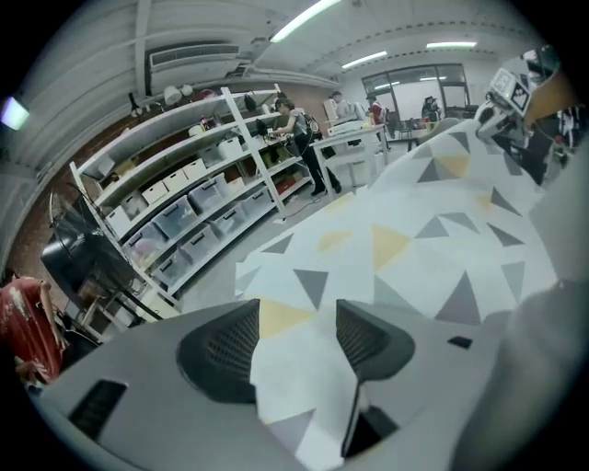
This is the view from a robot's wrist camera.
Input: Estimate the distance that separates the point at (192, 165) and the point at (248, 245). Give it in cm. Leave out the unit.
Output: 115
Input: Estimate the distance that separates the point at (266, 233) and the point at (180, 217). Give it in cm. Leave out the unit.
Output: 100
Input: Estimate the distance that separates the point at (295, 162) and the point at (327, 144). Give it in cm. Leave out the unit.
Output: 130
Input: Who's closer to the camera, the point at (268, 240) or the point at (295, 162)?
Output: point at (268, 240)
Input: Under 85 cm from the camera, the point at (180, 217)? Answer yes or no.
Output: No.
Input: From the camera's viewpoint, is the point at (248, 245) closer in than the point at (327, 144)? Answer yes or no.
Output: No.
